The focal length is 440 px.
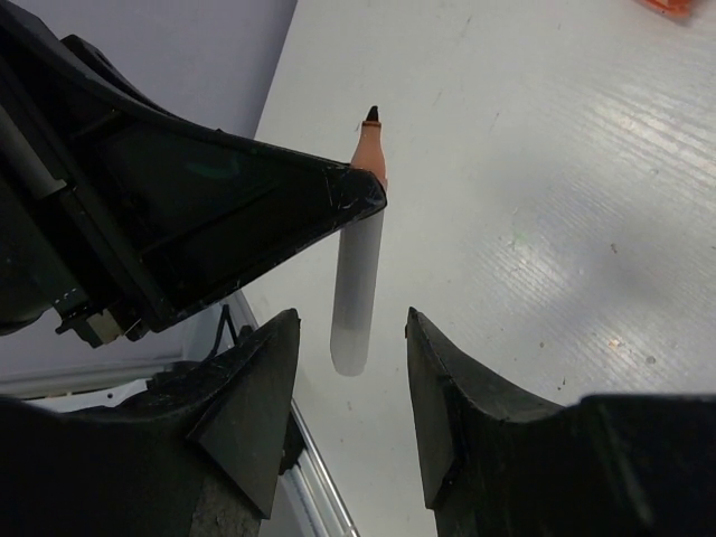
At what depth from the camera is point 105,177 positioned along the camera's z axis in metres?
0.134

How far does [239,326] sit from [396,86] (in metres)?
0.408

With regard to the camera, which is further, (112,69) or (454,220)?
(454,220)

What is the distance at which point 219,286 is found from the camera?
146 millimetres

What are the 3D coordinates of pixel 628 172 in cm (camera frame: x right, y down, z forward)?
(14.9, -5.3, 24.8)

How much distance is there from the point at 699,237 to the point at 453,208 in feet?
0.539

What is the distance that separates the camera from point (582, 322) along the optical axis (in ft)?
0.874

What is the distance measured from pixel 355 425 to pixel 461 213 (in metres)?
0.238

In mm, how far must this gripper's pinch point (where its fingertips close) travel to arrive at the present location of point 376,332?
271

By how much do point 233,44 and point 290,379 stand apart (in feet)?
1.857

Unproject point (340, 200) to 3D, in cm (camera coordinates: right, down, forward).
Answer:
(-0.9, -2.2, 15.1)

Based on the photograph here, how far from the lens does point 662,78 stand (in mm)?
236

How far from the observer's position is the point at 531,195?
11.59 inches

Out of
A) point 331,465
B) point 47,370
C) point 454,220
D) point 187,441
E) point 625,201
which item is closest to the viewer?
point 187,441

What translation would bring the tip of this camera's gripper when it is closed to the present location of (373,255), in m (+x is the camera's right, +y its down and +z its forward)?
(0.008, -0.022, 0.019)

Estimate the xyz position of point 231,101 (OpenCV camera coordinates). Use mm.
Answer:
(-191, -232, 615)

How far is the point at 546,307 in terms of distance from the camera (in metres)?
0.284

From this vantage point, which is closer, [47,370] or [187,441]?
[187,441]

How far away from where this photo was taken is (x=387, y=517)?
0.398 m

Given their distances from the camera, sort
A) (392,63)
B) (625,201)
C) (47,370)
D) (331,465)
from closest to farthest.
(625,201) → (392,63) → (331,465) → (47,370)

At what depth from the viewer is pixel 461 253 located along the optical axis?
34.0 centimetres

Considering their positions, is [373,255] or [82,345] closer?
[373,255]

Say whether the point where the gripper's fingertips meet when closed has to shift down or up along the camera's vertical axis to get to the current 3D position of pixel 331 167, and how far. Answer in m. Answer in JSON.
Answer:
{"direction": "up", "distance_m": 0.052}

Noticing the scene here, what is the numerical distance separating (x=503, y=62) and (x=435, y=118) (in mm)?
69

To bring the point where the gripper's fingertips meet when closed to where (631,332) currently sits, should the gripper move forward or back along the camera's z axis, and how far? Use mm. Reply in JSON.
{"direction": "forward", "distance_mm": 96}

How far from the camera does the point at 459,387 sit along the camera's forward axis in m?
0.083

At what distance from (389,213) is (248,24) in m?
0.356
